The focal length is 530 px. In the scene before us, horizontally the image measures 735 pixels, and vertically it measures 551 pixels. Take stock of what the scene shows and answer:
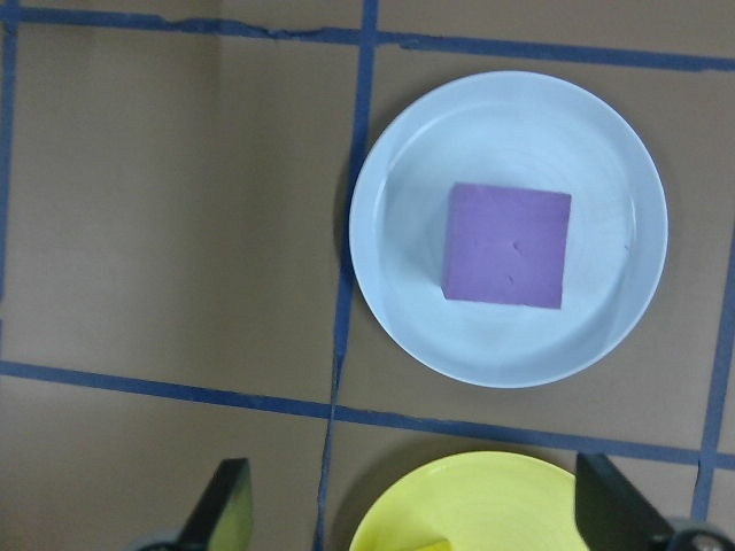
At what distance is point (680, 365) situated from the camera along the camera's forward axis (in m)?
0.334

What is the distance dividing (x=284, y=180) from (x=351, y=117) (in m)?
0.060

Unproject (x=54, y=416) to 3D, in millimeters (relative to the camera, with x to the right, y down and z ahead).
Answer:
(-222, 99, 371)

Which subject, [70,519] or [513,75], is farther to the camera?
[70,519]

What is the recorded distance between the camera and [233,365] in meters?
0.357

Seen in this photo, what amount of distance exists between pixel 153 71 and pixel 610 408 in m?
0.368

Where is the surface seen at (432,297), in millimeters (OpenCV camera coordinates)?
(39, 15, 340)

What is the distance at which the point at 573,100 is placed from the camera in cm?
32.0

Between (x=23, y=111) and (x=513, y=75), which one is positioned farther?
(x=23, y=111)

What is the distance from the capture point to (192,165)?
350mm

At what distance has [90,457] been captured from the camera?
0.370m

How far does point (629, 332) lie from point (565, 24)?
19.6 cm

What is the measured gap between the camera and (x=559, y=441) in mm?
344

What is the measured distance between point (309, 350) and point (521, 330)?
0.454 feet

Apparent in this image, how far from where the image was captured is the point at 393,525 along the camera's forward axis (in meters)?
0.349

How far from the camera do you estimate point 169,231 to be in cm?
35.5

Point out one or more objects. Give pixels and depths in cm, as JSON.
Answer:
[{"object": "pale blue round plate", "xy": [608, 310], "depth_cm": 33.1}, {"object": "purple foam cube", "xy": [507, 245], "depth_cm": 27.2}]
